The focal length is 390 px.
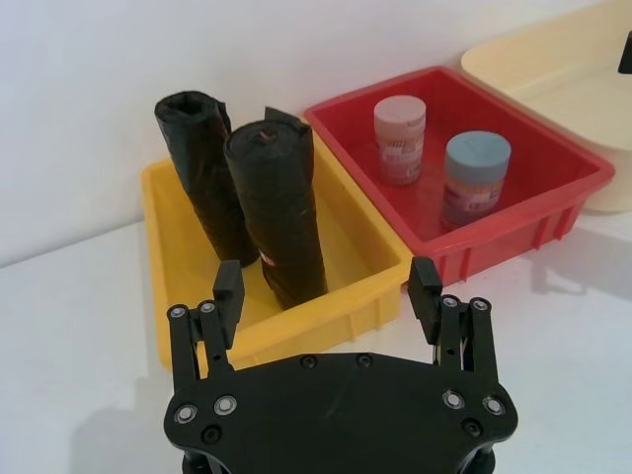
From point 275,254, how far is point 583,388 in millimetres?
234

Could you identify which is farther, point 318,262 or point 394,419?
point 318,262

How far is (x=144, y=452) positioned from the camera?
0.279 m

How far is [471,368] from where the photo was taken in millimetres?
131

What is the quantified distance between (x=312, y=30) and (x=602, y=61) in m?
0.446

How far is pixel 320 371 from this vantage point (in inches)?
4.69

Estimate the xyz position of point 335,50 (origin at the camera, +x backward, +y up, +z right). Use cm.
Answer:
(-41.2, 20.0, 2.1)

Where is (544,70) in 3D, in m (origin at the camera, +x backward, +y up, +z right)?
(-0.529, 0.231, 0.316)

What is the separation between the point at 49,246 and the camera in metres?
0.440

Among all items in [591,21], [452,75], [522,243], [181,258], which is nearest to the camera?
[522,243]

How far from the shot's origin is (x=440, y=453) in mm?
99

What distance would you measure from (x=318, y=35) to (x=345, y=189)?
176 millimetres

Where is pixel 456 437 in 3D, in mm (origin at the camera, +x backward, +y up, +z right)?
(-101, -52, 37)

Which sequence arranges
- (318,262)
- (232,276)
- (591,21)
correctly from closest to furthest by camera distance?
(232,276) < (318,262) < (591,21)

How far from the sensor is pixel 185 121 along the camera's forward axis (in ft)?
0.878

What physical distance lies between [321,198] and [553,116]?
320 mm

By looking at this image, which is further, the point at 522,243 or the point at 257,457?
the point at 522,243

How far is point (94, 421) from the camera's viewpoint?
299mm

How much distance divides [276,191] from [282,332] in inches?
3.57

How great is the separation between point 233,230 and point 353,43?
243 millimetres

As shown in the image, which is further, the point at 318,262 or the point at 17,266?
the point at 17,266

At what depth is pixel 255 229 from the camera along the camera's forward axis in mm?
262

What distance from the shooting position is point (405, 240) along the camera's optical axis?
11.24 inches
